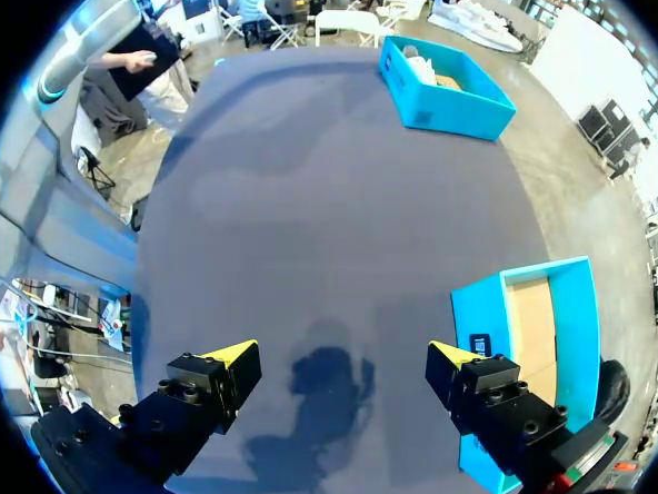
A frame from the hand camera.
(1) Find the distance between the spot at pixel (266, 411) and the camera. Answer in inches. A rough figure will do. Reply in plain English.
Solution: The distance between the lens and the spot at pixel (266, 411) is 12 in.
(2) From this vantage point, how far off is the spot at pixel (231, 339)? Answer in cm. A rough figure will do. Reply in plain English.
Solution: The spot at pixel (231, 339) lies at roughly 34 cm from the camera.
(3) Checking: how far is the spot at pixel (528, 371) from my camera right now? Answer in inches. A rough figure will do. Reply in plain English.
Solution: The spot at pixel (528, 371) is at a depth of 12 in.
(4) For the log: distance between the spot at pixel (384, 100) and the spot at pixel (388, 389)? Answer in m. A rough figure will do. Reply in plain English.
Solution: The Euclidean distance from the spot at pixel (384, 100) to the spot at pixel (388, 389) measures 0.68 m.
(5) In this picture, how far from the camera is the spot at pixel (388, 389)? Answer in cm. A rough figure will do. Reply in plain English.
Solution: Relative to the camera, the spot at pixel (388, 389) sits at a depth of 31 cm.
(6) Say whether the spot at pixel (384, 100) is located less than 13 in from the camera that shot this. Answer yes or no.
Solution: No
